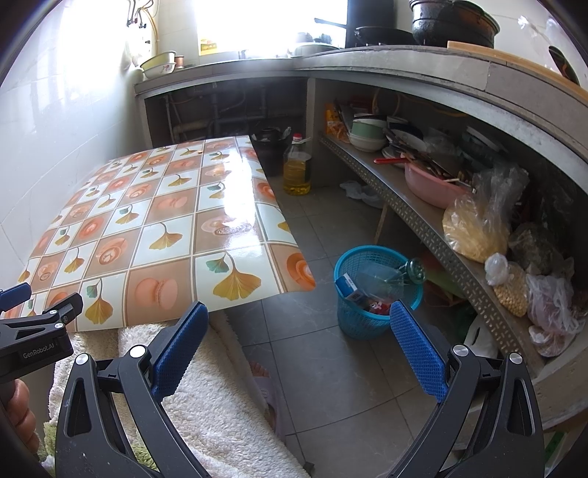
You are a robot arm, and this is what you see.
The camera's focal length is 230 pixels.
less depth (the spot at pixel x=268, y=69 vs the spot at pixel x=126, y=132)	the spot at pixel x=126, y=132
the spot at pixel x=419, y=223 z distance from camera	53cm
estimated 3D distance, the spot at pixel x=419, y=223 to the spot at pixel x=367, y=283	22cm
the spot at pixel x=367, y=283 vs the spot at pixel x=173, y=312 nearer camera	the spot at pixel x=173, y=312
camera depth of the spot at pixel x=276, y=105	136cm
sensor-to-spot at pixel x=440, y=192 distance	51cm
